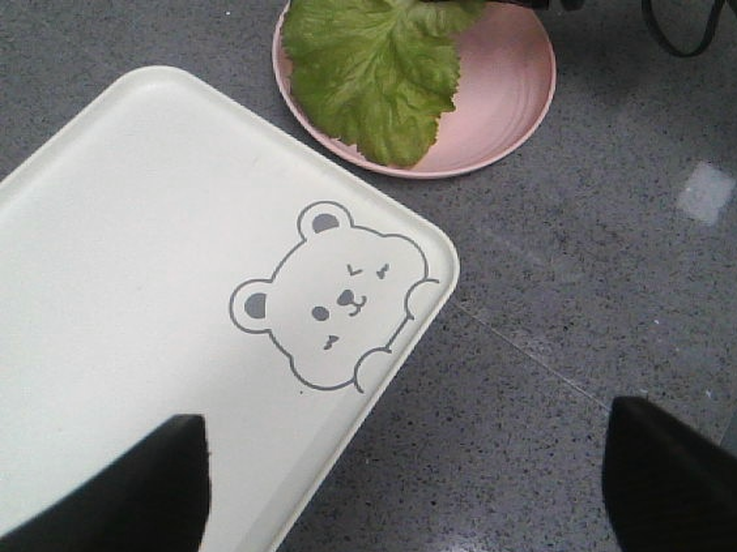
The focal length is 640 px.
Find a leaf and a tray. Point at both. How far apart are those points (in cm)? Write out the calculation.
Leaf: pixel (375, 61), depth ≈ 41.4 cm
Tray: pixel (196, 266), depth ≈ 40.0 cm
Difference across the image ≈ 17.2 cm
Depth difference = 41.4 − 40.0 = 1.4 cm
Straight-line distance = √(difference across the image² + depth difference²) = √(17.2² + 1.4²) = 17.3 cm
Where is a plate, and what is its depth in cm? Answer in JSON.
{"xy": [510, 68], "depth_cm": 47.6}
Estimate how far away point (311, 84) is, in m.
0.427
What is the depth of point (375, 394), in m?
0.372
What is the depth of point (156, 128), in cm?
43.2
